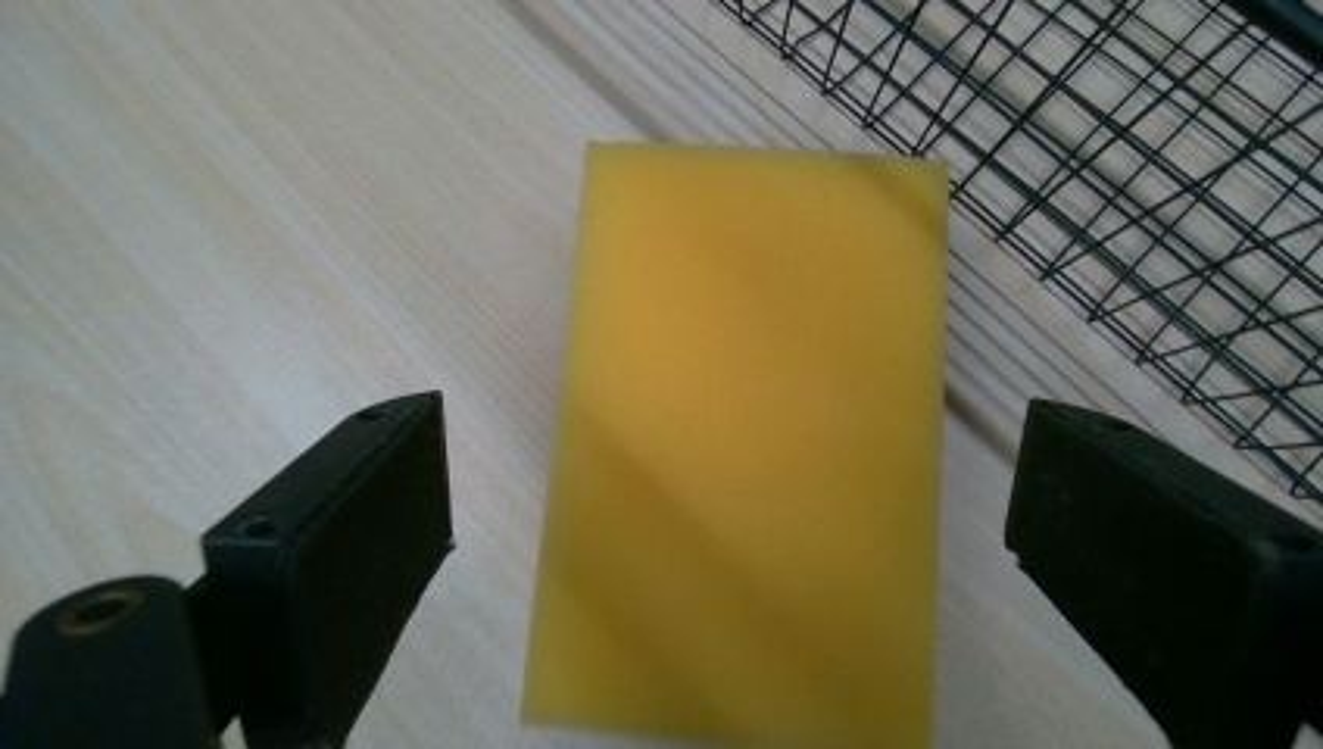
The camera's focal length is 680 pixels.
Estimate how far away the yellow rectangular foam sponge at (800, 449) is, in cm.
11.7
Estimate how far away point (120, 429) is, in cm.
15.8
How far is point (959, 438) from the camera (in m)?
0.15
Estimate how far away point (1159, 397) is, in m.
0.15
